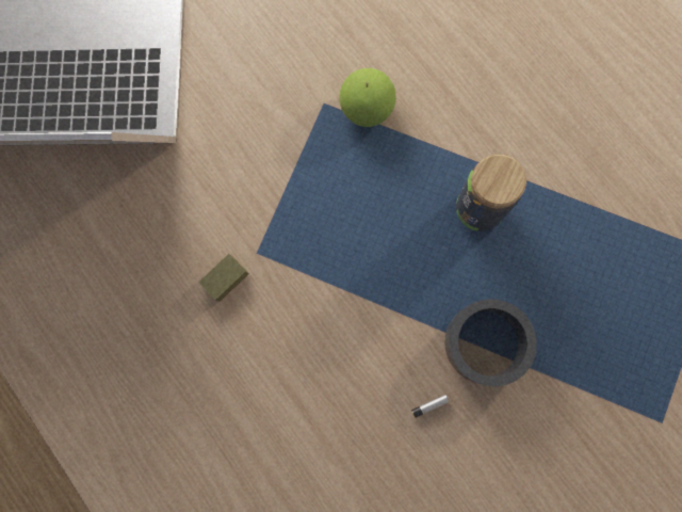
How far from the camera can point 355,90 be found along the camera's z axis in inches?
28.81

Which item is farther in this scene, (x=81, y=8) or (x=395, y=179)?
(x=81, y=8)

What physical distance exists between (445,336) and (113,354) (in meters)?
0.41

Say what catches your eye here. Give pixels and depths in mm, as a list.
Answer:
- laptop (90, 72): 812 mm
- jar (490, 192): 637 mm
- block (224, 277): 747 mm

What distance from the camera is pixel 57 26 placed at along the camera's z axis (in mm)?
826

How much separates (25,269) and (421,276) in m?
0.50

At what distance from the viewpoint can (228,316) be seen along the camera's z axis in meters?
0.76

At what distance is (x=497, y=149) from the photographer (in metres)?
0.78

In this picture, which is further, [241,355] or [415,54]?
[415,54]

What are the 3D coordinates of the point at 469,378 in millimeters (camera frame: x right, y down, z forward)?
(142, 135, 685)

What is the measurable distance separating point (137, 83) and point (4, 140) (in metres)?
0.23

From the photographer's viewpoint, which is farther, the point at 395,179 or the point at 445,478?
the point at 395,179

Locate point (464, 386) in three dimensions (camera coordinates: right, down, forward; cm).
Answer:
(14.5, 15.4, 73.1)

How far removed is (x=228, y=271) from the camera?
0.75 metres

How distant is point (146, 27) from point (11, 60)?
18.5 centimetres

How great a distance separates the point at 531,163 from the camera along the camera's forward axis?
2.524ft

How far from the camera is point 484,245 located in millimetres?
756

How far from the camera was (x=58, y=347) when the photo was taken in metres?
0.77
